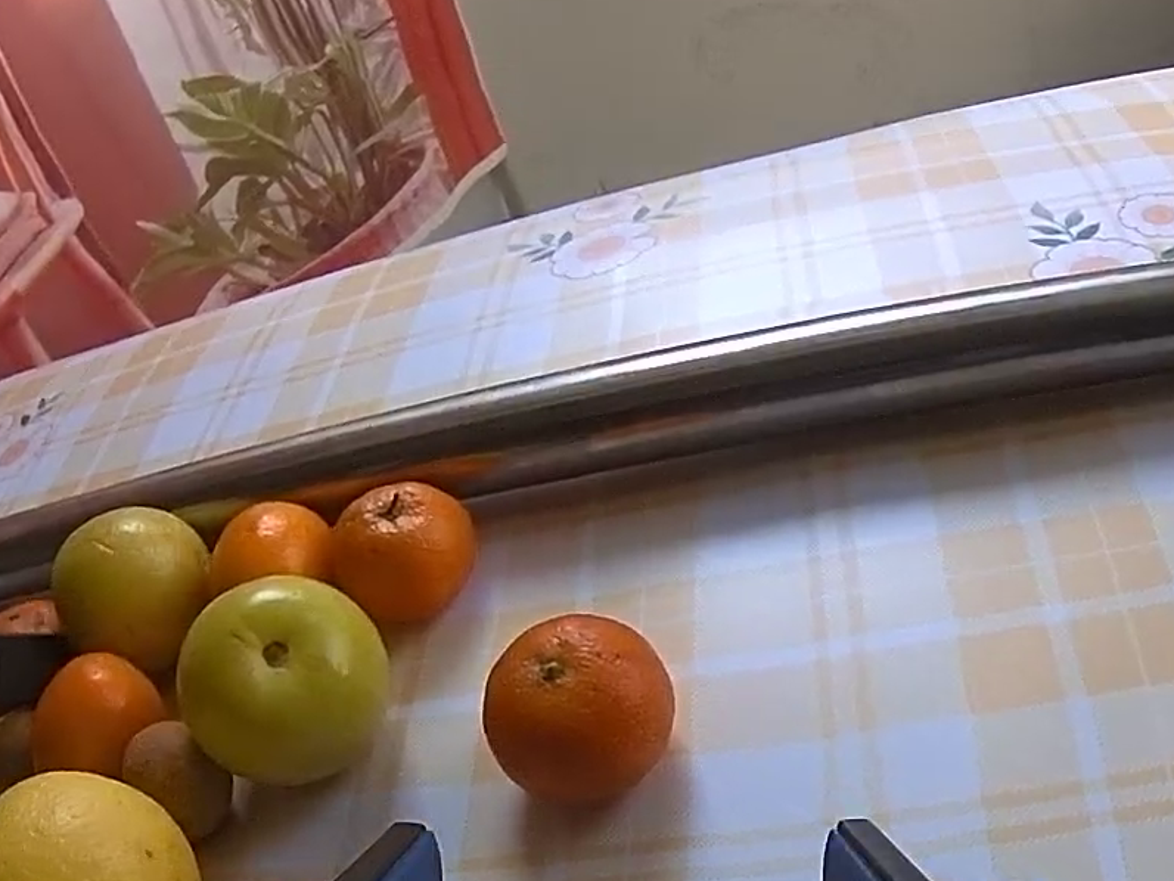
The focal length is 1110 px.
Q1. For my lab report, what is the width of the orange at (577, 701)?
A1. 0.038 metres

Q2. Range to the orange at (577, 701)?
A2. 0.206 metres

